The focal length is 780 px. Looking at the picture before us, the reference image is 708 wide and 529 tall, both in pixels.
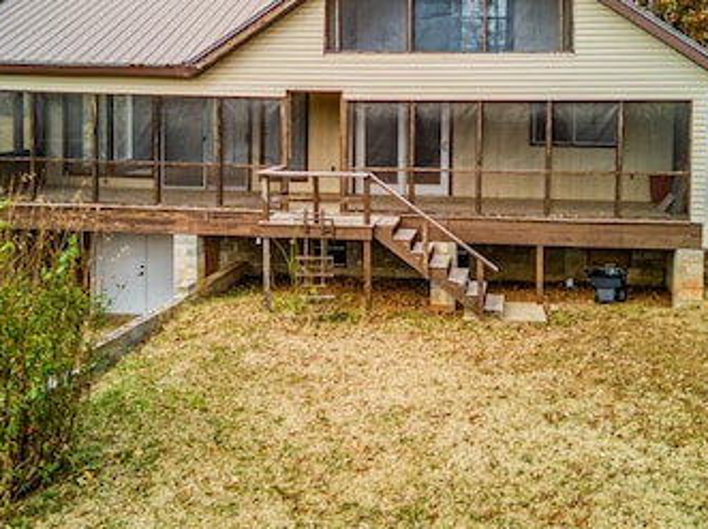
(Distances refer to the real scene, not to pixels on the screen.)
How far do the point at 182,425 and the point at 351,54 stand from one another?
7.28m

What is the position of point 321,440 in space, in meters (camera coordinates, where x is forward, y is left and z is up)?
(7.92, 0.32, -1.73)

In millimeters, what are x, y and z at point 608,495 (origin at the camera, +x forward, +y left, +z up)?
(6807, -2169, -1952)

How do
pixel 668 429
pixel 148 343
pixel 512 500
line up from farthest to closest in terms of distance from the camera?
pixel 148 343, pixel 668 429, pixel 512 500

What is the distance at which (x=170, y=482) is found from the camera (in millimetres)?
7156

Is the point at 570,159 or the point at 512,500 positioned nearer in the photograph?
the point at 512,500

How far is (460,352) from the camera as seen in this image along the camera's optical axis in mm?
10464

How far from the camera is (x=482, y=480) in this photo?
709 centimetres

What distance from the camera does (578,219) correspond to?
1251 cm

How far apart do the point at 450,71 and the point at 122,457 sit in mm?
8232

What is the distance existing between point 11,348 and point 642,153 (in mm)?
11456

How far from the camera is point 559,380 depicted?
942 centimetres

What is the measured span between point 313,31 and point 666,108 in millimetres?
6401

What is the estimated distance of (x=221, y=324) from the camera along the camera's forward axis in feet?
38.7

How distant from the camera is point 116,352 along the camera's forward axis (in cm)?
1054

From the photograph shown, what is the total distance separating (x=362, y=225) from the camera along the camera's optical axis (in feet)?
40.0

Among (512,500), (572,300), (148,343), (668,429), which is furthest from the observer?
(572,300)

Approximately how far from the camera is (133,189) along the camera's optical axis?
49.3 ft

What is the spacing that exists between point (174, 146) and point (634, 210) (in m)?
8.68

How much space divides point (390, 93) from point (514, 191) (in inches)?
121

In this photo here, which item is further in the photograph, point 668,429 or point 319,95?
point 319,95

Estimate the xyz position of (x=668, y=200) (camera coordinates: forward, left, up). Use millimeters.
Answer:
(13446, -5449, 1130)

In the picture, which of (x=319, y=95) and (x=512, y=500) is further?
(x=319, y=95)
